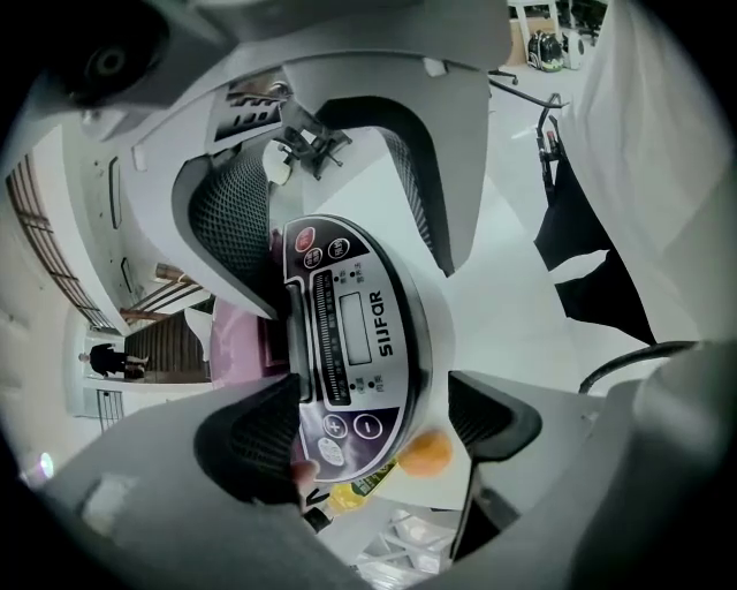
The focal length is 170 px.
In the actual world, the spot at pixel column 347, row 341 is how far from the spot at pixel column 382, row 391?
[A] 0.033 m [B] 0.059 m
[A]
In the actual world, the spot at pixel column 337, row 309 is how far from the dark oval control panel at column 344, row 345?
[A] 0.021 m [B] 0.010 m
[A]
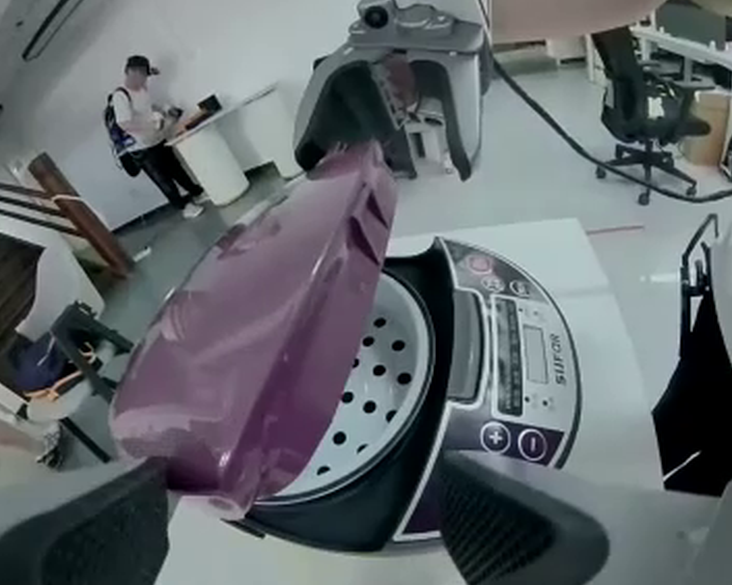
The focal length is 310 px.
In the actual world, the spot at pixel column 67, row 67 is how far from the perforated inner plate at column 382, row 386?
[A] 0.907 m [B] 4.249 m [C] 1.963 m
[B]
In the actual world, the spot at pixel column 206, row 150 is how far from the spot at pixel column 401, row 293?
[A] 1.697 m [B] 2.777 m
[B]
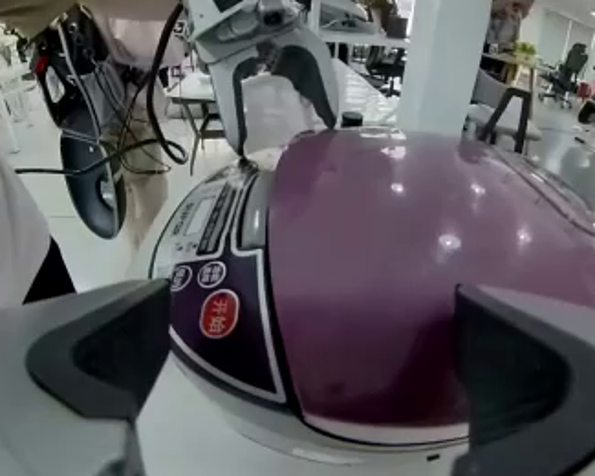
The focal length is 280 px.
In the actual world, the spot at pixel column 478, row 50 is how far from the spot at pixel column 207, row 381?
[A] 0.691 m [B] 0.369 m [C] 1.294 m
[C]
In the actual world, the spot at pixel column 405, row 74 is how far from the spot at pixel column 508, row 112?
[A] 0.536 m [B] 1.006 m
[A]
